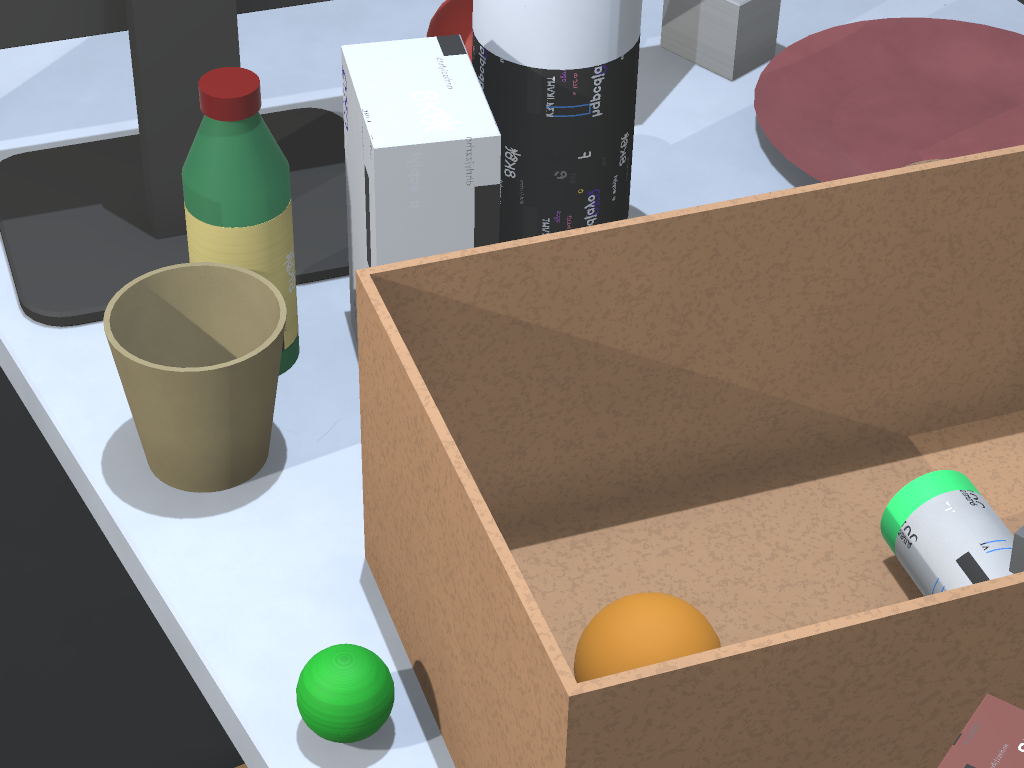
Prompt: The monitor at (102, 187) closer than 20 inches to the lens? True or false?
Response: false

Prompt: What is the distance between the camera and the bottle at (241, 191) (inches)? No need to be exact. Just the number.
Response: 41

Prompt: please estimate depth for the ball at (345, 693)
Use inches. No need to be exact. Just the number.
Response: 35

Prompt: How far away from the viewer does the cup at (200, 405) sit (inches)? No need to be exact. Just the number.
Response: 39

